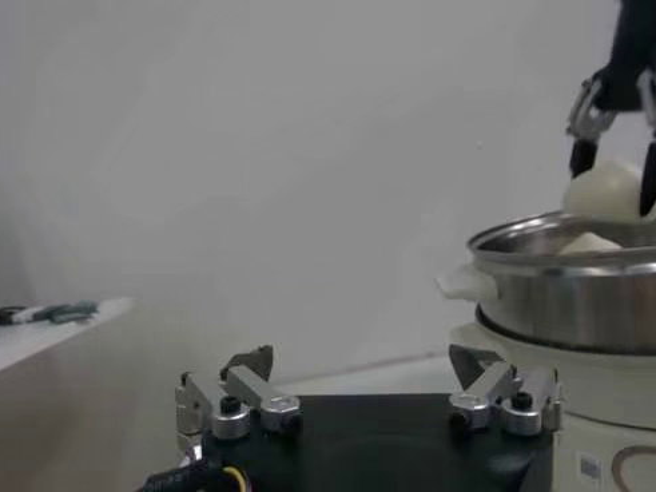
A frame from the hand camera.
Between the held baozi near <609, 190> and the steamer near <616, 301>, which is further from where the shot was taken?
the held baozi
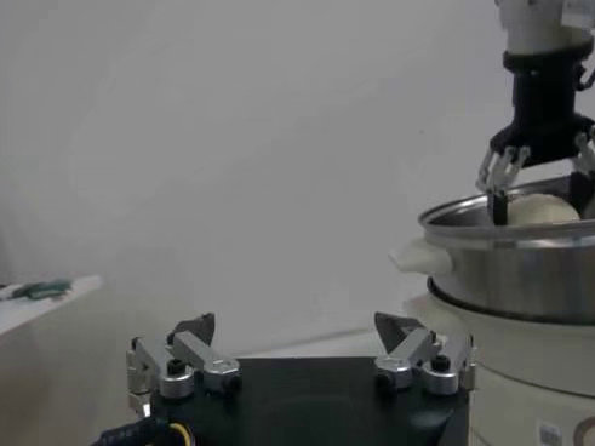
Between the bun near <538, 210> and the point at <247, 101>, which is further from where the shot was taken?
the point at <247, 101>
